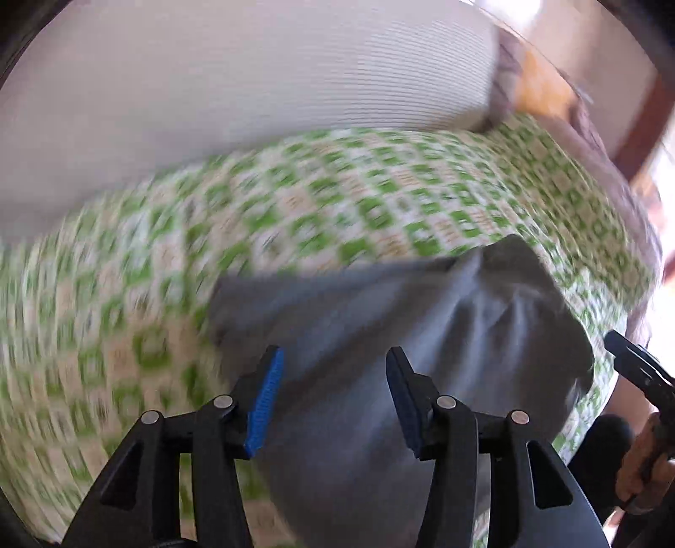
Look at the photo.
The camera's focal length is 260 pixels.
depth at the spot at pixel x=395, y=478 - 10.6 cm
depth at the spot at pixel x=299, y=451 - 11.2 cm
depth at the green-and-white patterned bedspread at x=126, y=296 - 19.9 cm
depth at the grey pants at x=380, y=329 - 14.5 cm
depth at the spot at pixel x=273, y=108 - 32.7 cm
depth at the spot at pixel x=283, y=252 - 24.2 cm
